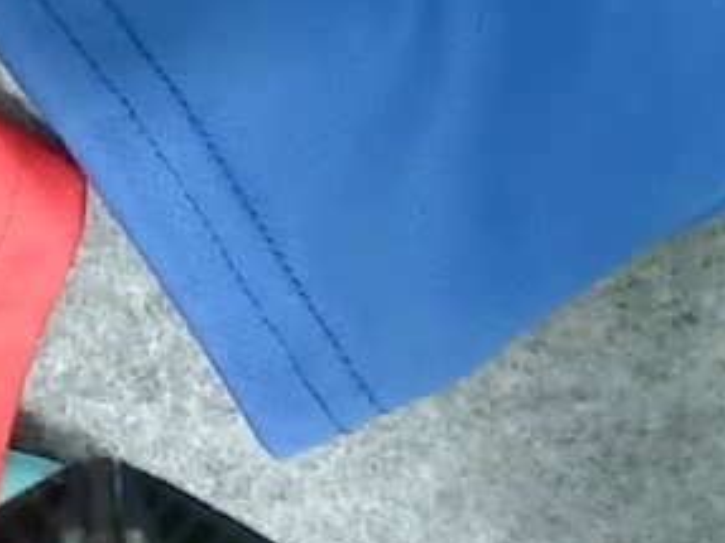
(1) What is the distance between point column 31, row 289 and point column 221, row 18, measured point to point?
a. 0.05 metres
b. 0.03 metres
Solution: a.
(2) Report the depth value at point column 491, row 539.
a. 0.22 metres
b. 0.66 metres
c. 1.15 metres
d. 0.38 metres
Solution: a.
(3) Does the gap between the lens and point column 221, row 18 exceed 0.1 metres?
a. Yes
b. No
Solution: a.
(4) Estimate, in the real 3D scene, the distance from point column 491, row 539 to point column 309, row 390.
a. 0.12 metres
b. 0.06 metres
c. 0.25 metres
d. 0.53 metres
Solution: b.
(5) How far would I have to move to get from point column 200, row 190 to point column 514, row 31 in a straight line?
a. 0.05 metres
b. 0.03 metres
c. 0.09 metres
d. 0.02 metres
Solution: a.
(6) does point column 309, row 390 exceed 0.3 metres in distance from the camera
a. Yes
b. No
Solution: b.
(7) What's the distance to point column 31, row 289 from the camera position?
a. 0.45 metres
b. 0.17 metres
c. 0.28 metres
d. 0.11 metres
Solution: b.
